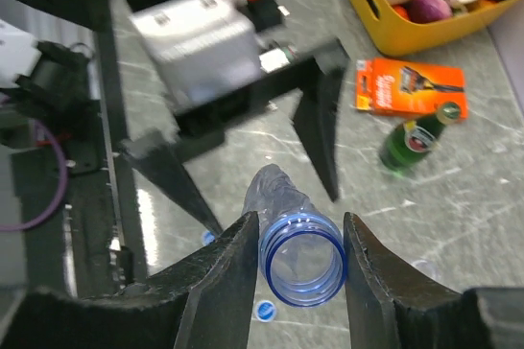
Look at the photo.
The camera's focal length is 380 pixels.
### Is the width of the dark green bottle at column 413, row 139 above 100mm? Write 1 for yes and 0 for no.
0

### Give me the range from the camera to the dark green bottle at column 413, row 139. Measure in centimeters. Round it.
around 54cm

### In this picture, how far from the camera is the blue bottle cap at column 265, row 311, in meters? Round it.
around 0.54m

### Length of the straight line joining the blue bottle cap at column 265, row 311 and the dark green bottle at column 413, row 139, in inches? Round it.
around 13in

